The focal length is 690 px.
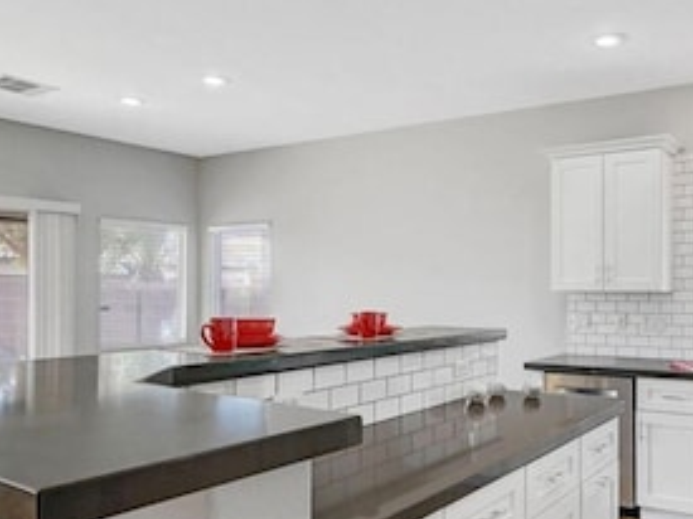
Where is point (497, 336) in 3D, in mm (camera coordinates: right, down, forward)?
(659, 330, 2858)

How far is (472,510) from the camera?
5.59 feet

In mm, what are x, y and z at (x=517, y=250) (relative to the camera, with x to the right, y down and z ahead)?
(1303, -65, 4995)

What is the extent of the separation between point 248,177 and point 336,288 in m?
1.51

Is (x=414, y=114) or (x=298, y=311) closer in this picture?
(x=414, y=114)

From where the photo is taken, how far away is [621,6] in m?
3.09

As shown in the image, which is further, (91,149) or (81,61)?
(91,149)

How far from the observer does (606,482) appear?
8.40ft

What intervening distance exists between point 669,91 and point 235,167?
13.8 ft

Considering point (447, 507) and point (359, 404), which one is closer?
point (447, 507)

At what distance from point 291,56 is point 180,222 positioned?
3.45 metres

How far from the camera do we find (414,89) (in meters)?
4.66

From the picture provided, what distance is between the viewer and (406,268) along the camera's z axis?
5.70 m

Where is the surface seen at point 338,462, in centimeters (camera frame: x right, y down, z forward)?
(-1, 55, 187)

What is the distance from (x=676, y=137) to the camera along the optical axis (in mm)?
4229

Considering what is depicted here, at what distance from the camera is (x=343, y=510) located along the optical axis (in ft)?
4.77

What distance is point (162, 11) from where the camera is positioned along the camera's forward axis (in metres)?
3.56

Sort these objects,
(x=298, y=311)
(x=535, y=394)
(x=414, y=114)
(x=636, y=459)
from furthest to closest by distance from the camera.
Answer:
(x=298, y=311), (x=414, y=114), (x=636, y=459), (x=535, y=394)

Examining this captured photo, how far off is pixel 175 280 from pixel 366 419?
17.4 feet

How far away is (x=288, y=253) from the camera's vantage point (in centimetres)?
657

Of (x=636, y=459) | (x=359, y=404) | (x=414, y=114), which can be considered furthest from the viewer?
(x=414, y=114)

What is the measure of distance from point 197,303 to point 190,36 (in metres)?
3.86

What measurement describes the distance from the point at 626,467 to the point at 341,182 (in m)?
3.48
